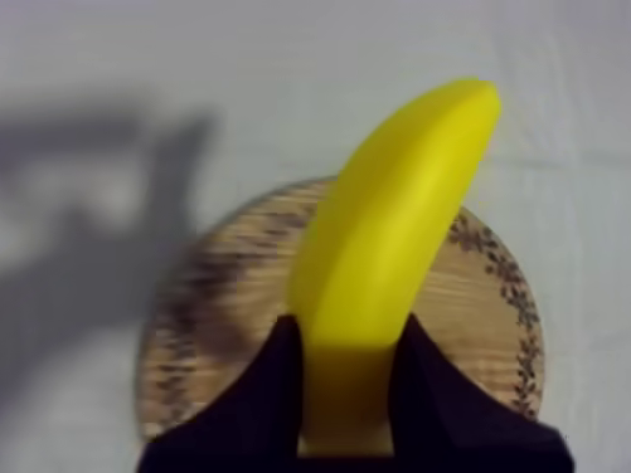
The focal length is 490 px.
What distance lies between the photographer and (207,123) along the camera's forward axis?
0.32 metres

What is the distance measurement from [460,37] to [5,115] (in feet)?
1.20

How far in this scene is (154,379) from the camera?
297mm

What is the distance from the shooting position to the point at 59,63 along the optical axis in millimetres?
289

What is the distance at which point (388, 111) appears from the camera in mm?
359

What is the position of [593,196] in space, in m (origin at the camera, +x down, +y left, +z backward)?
(-0.039, -0.269, -0.416)

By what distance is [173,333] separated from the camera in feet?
0.99

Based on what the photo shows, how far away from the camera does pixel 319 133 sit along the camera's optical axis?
34.3cm

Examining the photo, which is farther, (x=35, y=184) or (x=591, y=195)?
(x=591, y=195)

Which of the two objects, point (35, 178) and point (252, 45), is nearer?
point (35, 178)

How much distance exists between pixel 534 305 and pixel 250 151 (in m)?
0.26

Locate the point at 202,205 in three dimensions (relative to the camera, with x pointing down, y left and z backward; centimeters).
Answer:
(-2.0, 7.5, -31.8)

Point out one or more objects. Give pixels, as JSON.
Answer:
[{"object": "banana", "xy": [399, 214]}]

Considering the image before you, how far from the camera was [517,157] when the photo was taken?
394mm

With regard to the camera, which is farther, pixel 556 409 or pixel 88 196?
pixel 556 409

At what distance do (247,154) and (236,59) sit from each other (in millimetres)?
70

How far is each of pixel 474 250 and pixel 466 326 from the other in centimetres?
6.0

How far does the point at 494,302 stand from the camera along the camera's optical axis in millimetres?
367
